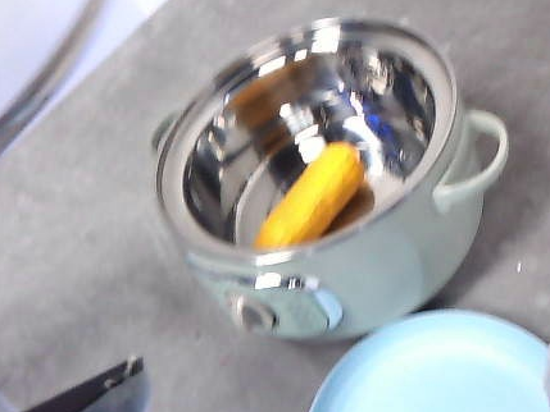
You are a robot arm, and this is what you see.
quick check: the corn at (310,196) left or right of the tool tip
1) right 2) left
2
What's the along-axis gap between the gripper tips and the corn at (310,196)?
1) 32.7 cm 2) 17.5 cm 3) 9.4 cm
1
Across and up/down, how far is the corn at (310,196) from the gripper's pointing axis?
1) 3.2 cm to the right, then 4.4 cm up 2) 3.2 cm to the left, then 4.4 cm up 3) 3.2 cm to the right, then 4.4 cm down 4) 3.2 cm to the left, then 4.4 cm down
4
